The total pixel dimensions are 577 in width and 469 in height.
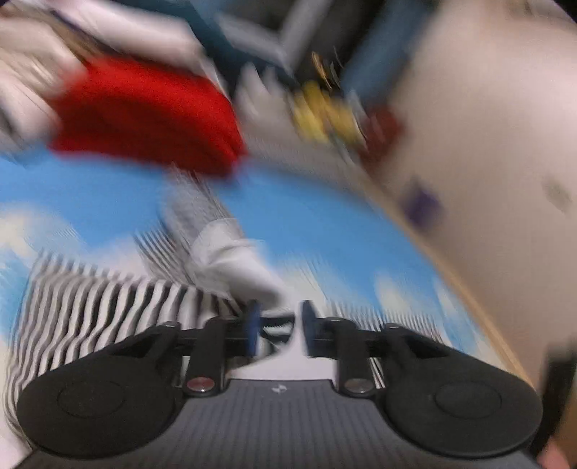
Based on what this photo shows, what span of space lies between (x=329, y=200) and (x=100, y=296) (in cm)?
92.2

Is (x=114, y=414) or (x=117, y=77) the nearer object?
(x=114, y=414)

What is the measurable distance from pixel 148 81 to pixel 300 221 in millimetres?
598

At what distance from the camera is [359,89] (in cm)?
162.4

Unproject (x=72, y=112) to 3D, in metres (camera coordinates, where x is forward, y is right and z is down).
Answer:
(0.448, -0.514, -0.317)

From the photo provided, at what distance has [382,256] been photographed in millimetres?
861

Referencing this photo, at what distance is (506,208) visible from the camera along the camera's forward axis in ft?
3.25

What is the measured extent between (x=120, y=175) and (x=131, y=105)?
184 mm

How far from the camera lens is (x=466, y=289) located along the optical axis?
0.87 m

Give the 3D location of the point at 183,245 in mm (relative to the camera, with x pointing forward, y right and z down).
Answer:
(475, -182, 7)

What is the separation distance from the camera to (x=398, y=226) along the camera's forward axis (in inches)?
47.09

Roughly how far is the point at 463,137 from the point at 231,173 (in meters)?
1.32

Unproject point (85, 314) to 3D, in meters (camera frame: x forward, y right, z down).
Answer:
(0.279, -0.263, 0.098)

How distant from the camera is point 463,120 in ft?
3.86

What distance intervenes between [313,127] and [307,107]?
192mm

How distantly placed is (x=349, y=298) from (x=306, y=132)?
0.95m

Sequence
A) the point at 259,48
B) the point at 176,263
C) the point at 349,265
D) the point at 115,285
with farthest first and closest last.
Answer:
1. the point at 259,48
2. the point at 349,265
3. the point at 176,263
4. the point at 115,285

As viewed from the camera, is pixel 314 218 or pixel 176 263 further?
pixel 314 218

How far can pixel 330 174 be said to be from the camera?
4.673ft

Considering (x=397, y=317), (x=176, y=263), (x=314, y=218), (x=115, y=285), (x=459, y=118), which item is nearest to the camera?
(x=115, y=285)

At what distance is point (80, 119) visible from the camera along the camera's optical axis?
1.550 ft

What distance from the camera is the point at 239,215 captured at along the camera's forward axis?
68.2 centimetres
